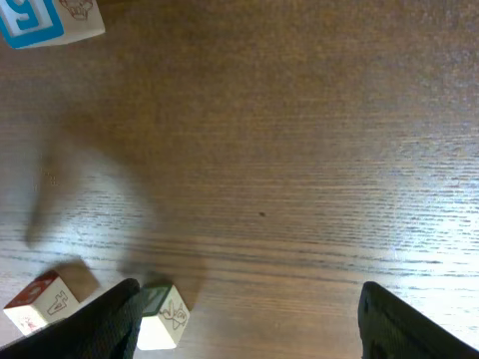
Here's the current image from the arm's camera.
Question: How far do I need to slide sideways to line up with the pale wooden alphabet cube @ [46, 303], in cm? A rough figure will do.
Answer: left 15 cm

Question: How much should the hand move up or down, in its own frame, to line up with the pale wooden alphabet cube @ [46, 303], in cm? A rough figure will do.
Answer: down 11 cm

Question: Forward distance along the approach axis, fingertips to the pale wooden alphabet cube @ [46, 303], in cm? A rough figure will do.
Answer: 10 cm

